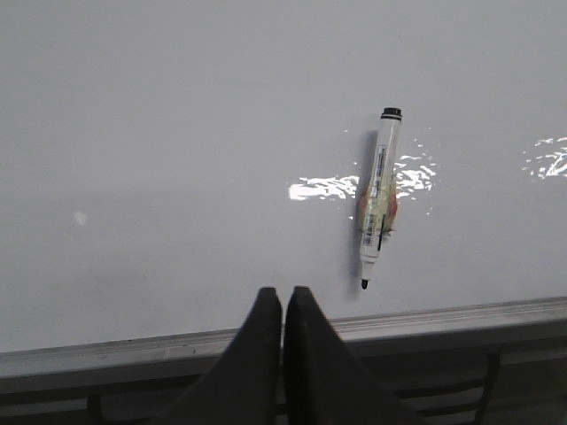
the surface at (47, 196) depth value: 12.8 inches.
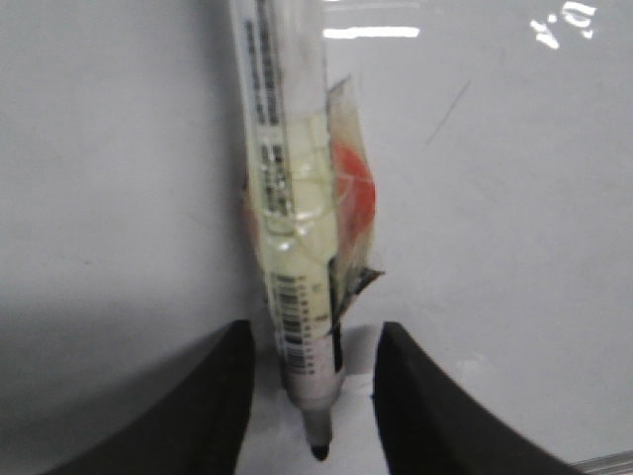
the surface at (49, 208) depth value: 4.1 inches.
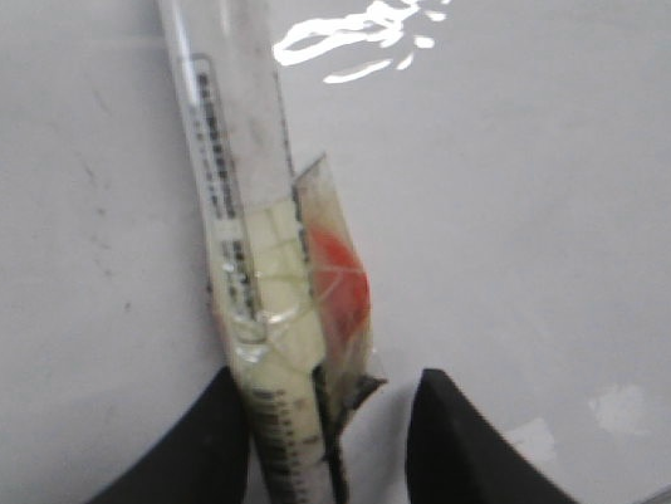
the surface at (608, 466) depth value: 6.0 inches.
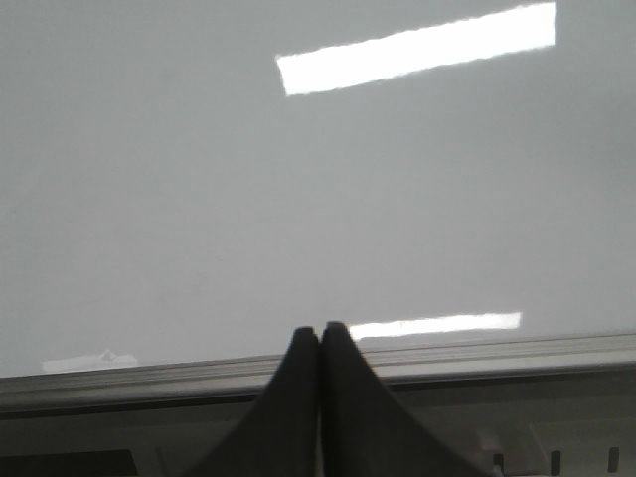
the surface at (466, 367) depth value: 11.0 inches.
